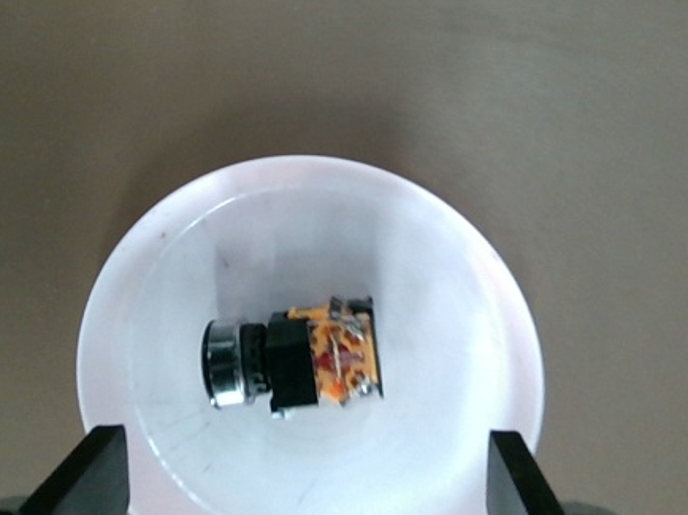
- Please estimate how far the plate located at (319, 227) lies ahead of the gripper tips along its pointing axis. Tell me briefly.
- Looks like 89 mm.
- how much do we translate the arm in the plane normal to the approach direction to target the switch located at (313, 360)
Tell me briefly.
- The offset is 4 mm left and 1 mm up.
- Along the gripper's axis, how far is the switch located at (313, 360) ahead of the jaws? Tell me briefly.
- 64 mm.
